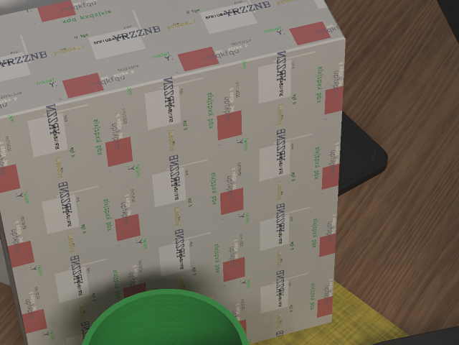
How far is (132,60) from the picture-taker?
24.82 inches

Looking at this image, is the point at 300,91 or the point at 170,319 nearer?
the point at 300,91

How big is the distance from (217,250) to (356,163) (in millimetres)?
173

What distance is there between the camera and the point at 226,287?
73.9 cm

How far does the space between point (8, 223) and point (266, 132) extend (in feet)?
0.410

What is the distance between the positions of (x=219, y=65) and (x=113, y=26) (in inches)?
2.15

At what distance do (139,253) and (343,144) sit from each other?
0.705 ft

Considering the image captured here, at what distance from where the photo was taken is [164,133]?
645mm

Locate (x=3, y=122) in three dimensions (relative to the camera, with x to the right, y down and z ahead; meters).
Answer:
(-0.096, -0.021, 0.611)

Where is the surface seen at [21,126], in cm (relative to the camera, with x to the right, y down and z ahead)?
(-8.9, -2.0, 61.5)

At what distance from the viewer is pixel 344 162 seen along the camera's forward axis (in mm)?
863

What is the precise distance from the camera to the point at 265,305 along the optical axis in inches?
29.95

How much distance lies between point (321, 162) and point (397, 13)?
0.300 meters

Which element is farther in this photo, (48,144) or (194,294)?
(194,294)

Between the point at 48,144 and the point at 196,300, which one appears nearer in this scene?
the point at 48,144

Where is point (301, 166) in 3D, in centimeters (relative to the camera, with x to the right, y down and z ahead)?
(3.5, -0.3, 69.0)

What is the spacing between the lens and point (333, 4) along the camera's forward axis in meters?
0.974

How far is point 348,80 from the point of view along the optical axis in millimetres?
923

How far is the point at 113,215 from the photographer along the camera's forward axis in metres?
0.674

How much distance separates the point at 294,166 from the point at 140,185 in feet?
0.250

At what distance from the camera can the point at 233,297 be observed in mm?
747
